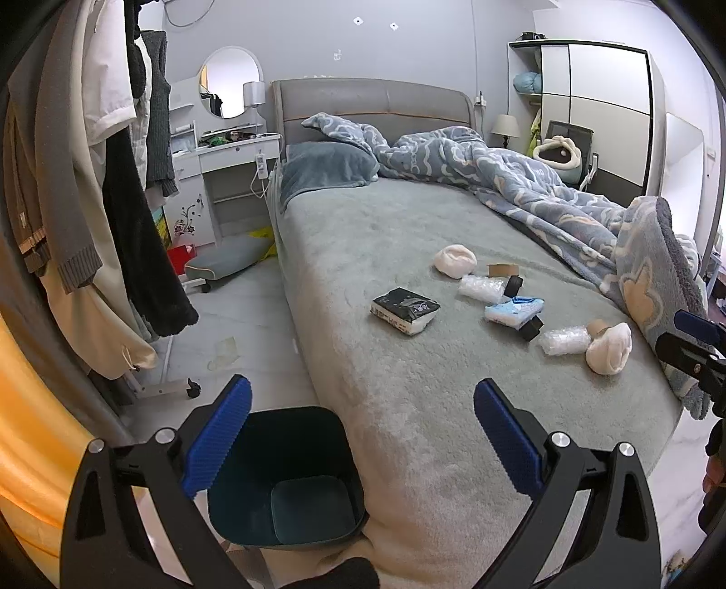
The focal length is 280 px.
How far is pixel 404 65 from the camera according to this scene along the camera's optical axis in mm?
1541

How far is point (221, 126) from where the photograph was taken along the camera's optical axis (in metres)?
1.384

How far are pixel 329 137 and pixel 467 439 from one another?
1.470 meters

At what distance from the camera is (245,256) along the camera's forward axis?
1370 mm

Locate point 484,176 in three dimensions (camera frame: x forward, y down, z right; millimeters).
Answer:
(816, -422, 422)

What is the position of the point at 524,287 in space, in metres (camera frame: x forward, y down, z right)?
(0.399, -0.021, 0.267)

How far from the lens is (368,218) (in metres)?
0.670

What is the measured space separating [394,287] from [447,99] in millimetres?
2102

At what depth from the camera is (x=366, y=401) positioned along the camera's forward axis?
0.278 m

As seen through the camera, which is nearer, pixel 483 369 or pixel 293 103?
pixel 483 369

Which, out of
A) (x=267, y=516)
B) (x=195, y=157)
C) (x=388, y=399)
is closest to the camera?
(x=388, y=399)

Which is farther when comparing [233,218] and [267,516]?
[233,218]

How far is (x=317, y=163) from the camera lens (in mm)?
1029

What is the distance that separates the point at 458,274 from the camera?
415mm

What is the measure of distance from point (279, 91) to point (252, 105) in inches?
8.08

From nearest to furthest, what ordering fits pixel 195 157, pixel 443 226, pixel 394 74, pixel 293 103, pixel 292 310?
1. pixel 443 226
2. pixel 292 310
3. pixel 195 157
4. pixel 293 103
5. pixel 394 74

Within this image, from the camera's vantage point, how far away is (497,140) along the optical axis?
81.77 inches

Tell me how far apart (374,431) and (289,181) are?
102.7cm

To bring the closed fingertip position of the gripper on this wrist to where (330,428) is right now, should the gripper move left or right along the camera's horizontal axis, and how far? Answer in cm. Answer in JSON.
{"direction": "left", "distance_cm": 4.9}

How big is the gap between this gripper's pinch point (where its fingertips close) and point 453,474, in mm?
141

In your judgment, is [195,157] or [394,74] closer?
[195,157]

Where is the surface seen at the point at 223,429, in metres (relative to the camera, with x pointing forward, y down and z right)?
(0.080, 0.045, -0.047)

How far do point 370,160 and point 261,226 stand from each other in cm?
105.0

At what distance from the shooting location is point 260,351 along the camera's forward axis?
0.907 m

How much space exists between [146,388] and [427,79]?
2.554 meters

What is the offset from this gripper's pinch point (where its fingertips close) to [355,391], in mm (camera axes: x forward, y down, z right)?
(169, 67, -6)

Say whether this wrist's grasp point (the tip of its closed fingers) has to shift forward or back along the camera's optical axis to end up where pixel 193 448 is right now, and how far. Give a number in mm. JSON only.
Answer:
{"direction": "back", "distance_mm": 69}
